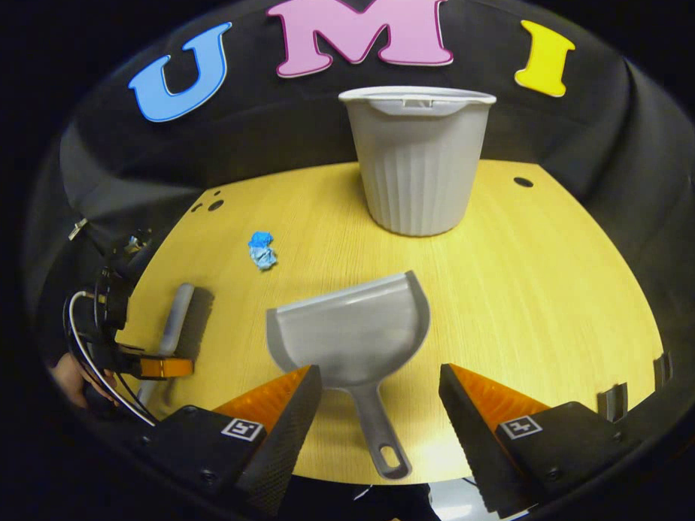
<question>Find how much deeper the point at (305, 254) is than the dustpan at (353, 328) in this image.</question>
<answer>114 mm</answer>
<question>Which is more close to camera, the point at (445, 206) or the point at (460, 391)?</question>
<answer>the point at (460, 391)</answer>
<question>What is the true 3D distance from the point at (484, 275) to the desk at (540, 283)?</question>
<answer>95 mm</answer>
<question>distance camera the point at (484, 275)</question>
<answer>304 mm</answer>
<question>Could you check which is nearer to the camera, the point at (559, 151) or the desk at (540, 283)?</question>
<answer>the desk at (540, 283)</answer>
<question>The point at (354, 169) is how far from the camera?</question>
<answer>573 mm</answer>
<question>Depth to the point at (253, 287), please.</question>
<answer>369 mm</answer>
